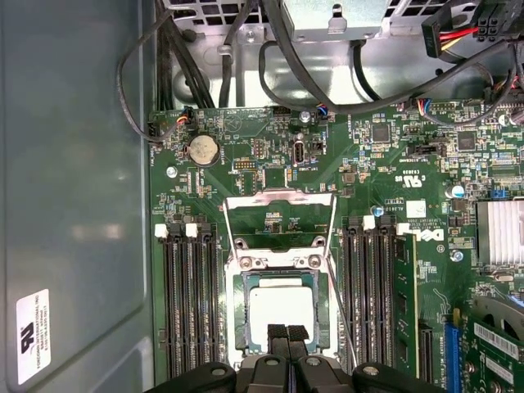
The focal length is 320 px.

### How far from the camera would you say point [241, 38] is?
240mm

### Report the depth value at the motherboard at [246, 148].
227mm

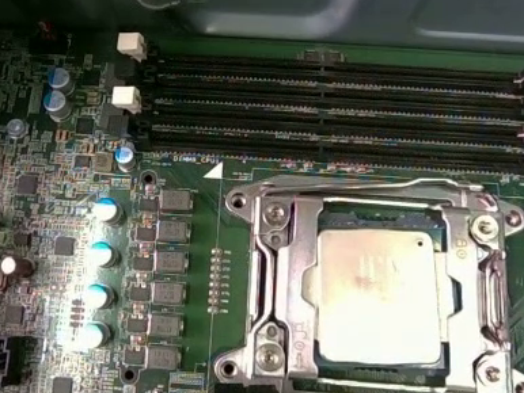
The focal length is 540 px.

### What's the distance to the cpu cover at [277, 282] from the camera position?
177mm

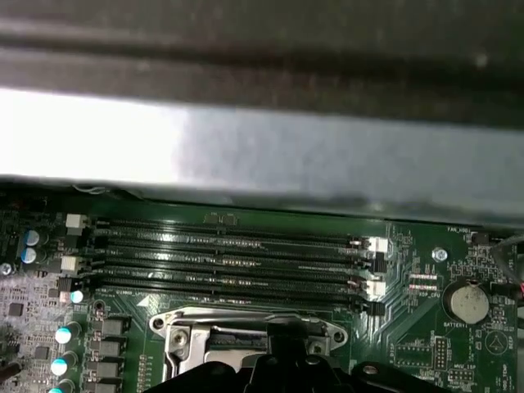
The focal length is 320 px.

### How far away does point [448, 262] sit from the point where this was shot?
174mm

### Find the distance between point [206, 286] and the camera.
169mm

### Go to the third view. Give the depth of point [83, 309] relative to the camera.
168mm

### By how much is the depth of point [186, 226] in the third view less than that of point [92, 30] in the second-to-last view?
26mm

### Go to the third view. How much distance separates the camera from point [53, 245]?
171mm

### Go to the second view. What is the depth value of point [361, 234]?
180mm

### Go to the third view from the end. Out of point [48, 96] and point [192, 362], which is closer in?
point [48, 96]

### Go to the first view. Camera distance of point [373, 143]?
224mm

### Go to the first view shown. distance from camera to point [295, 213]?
225mm

